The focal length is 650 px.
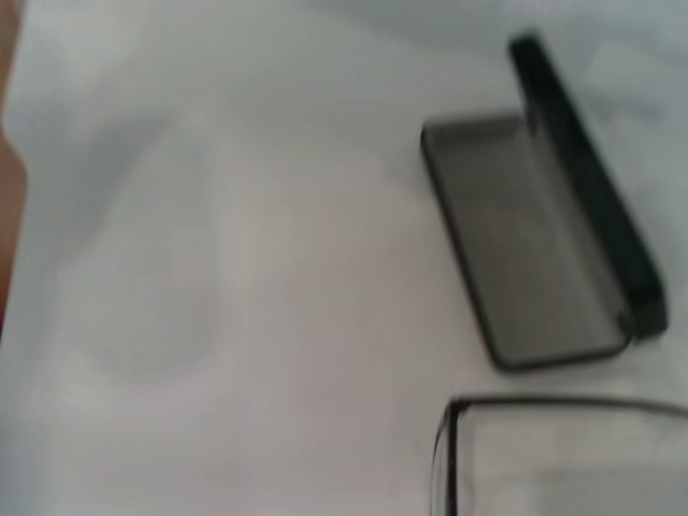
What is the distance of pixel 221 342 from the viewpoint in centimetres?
34.4

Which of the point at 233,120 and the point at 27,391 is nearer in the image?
the point at 27,391

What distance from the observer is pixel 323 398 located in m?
0.33

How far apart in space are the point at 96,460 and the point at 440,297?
0.19m

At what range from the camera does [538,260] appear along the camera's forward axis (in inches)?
14.92

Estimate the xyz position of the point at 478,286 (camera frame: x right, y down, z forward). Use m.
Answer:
(0.072, 0.015, 0.369)

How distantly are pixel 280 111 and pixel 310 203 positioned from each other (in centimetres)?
8.3

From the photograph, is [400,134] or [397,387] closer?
[397,387]

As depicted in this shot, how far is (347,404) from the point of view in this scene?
1.074 ft

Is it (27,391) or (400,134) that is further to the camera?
(400,134)

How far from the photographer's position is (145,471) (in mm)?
310

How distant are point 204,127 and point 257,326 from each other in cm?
15.3

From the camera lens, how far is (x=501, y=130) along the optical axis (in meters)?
0.43

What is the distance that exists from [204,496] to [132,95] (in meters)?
0.27

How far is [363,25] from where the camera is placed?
49.4cm

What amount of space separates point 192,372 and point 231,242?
81mm

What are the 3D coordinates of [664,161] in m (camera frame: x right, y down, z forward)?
(0.201, -0.063, 0.421)

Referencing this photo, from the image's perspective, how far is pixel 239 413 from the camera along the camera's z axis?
0.32 m

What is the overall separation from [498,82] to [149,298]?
0.901 ft

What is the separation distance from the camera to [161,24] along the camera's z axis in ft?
1.61

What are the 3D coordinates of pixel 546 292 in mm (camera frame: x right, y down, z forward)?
(110, 19, 368)
